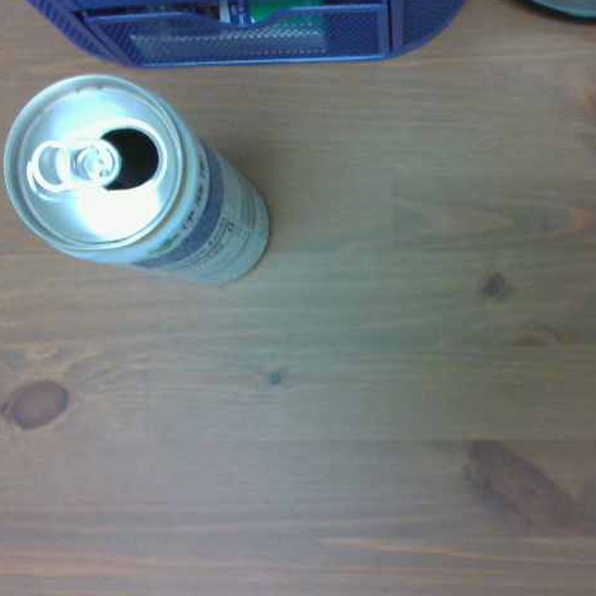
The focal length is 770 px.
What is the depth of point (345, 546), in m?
0.36
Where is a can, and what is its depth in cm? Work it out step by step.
Position in the image: (110, 176)
Endpoints: (122, 264), (156, 95)
Span in pixels = √((156 - 122)² + (264 - 95)²) = 172 px
Real span ≈ 5.4 cm
Depth = focal length · real span / span in pixels = 770 · 5.4 / 172 = 24.2 cm
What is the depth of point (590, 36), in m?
0.37
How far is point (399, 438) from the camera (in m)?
0.36
